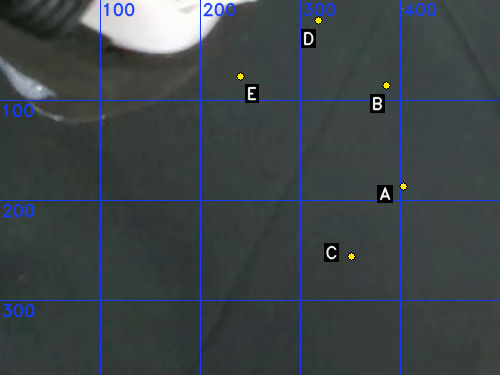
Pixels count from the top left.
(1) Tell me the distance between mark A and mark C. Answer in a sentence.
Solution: I get 7.6cm.
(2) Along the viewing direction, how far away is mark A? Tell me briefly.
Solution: Roughly 53.5cm from the viewpoint.
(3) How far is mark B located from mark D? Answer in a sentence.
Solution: It comes to 7.2cm.
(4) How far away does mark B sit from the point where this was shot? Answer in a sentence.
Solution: It's roughly 53.8cm from the lens.
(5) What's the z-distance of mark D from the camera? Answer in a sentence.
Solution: It's 49.6cm away.
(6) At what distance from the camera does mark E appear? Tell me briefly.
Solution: 43.9cm from the camera.
